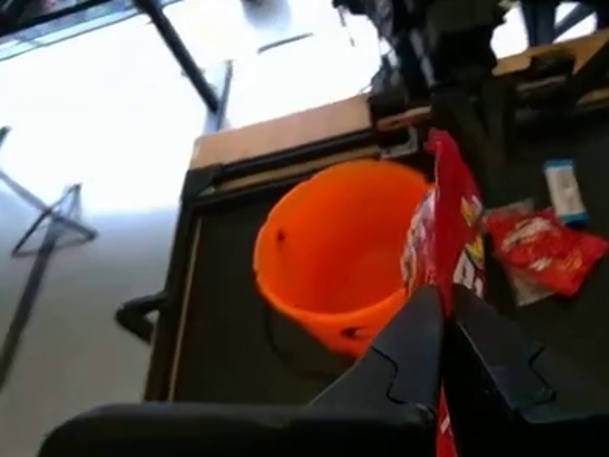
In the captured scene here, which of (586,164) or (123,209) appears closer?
(586,164)

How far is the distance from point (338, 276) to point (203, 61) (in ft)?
8.245

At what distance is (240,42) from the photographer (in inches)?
110.57

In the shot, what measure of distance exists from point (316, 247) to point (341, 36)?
7.242ft

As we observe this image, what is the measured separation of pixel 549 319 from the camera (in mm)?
469

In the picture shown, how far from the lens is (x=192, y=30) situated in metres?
3.060

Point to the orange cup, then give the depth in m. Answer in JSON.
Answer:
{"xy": [327, 257], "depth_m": 0.554}

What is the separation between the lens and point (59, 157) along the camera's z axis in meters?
2.708

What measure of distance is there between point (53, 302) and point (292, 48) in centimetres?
158.9

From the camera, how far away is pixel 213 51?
284.2 cm

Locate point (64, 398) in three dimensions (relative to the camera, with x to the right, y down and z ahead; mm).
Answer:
(-776, 559, 1767)

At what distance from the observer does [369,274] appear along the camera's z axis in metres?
0.557

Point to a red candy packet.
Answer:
(450, 236)

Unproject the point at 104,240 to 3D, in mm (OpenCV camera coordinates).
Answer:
(-806, 50, 2190)

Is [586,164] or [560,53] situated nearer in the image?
[560,53]

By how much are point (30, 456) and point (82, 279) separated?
65.1 centimetres

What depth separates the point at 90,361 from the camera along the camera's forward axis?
5.974 ft

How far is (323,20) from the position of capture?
8.731ft

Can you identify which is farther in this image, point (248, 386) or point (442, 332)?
point (248, 386)
